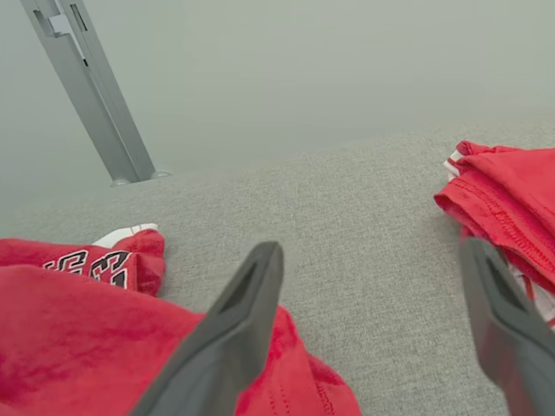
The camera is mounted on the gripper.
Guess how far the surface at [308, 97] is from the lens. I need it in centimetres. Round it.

71 cm

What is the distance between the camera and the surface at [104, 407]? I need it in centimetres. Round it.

19 cm

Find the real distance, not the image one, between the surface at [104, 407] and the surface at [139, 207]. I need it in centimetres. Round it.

23 cm

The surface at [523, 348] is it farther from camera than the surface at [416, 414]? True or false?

False

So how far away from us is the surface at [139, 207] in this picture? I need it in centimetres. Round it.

41 cm

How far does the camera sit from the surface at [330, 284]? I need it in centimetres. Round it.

26 cm

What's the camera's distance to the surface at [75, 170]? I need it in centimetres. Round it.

79 cm

